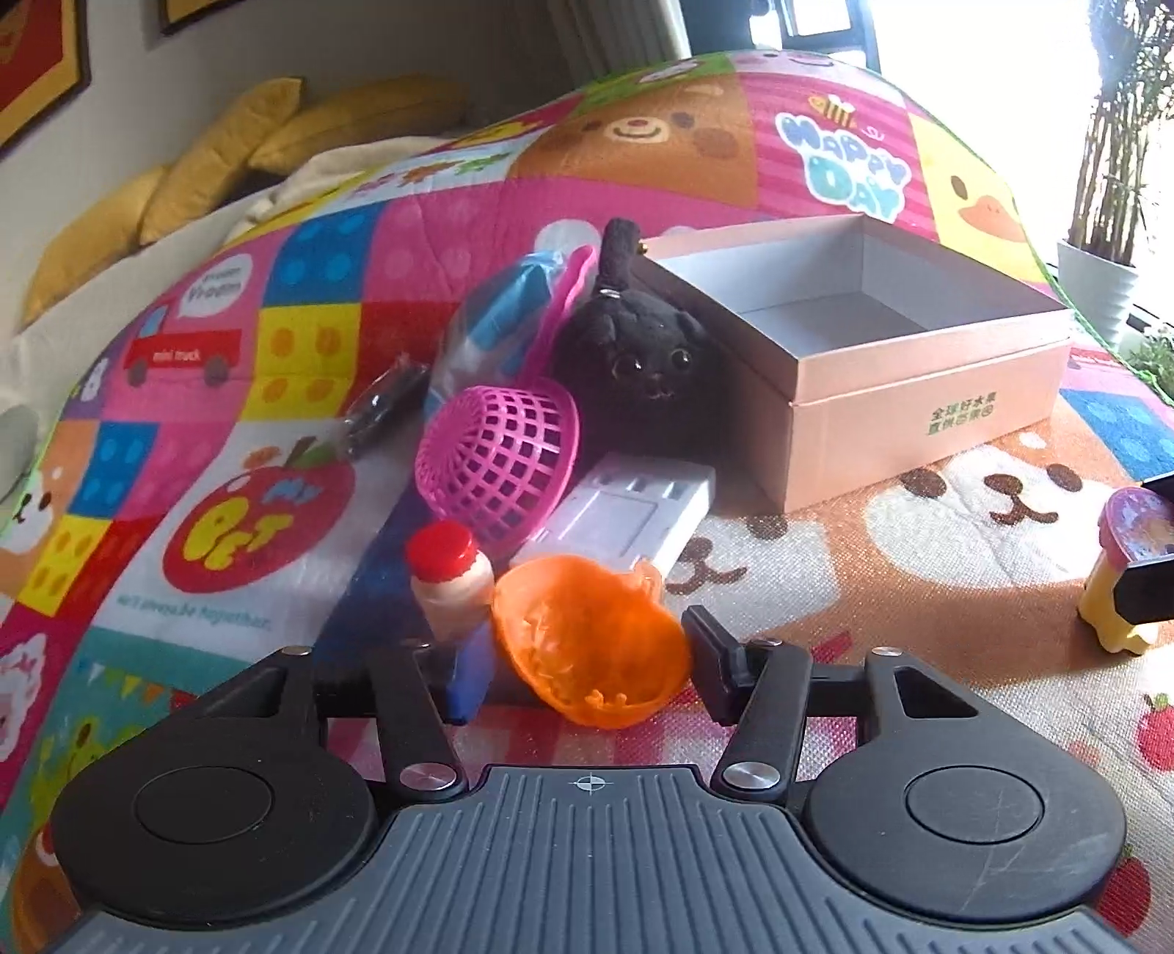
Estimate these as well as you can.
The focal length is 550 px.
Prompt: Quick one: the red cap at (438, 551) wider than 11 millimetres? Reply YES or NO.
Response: YES

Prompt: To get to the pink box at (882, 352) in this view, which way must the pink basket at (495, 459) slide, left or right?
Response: right

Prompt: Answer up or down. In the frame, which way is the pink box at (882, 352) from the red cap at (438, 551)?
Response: up

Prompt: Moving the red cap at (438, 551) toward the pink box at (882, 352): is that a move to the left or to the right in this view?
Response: right

